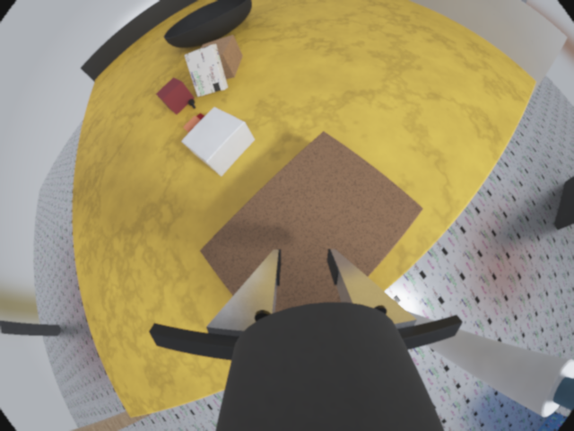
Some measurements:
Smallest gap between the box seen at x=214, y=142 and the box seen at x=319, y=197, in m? 0.068
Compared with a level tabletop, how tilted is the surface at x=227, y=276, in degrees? 0
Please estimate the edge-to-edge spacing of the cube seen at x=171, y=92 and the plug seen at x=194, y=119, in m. 0.054
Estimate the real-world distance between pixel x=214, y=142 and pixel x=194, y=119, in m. 0.101
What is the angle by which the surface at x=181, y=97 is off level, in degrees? 90
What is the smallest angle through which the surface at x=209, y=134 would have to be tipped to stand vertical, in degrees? 90
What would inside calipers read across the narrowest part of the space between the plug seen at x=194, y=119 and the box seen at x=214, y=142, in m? 0.038
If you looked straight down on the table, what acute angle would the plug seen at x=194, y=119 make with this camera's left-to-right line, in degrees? 45
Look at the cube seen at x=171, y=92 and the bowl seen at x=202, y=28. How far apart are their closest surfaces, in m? 0.145
